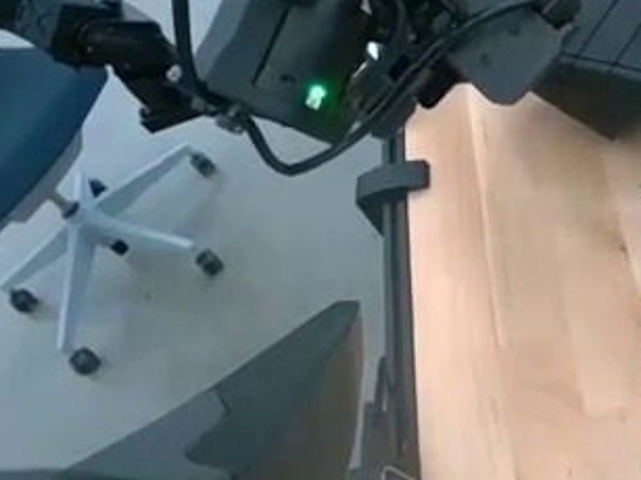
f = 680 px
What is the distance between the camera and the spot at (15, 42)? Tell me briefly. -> Roughly 1.92 m.
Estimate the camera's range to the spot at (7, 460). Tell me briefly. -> Its depth is about 1.86 m.
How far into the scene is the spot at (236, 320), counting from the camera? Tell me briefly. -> Close to 1.74 m.
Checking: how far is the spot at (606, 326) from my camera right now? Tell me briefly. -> Somewhere near 0.39 m.
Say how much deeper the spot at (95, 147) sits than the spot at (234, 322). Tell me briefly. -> It's 0.79 m farther away.
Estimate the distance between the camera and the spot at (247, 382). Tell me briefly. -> I'd say 0.08 m.
